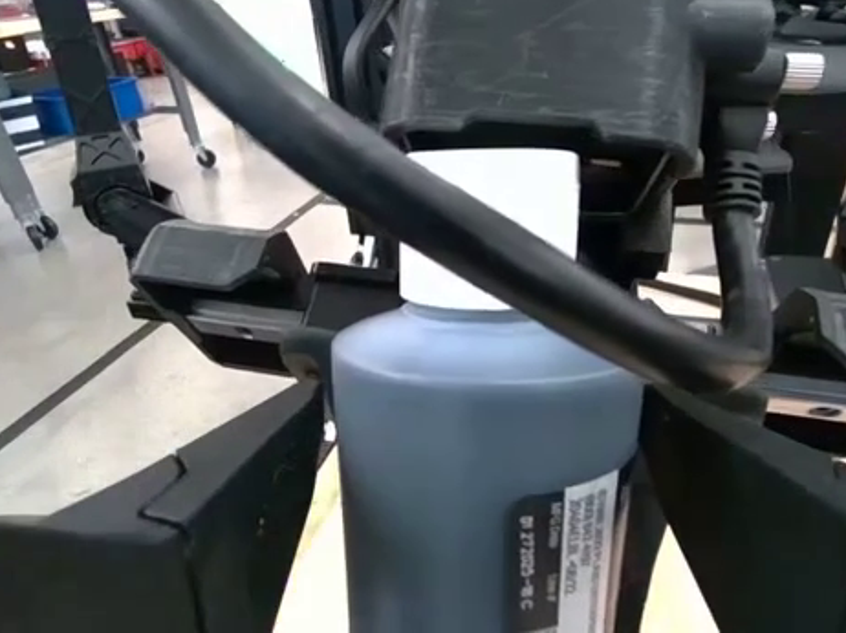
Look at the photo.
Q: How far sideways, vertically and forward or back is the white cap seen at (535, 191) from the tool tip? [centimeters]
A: Move the gripper 0.3 centimeters right, 4.3 centimeters up and 1.9 centimeters back.
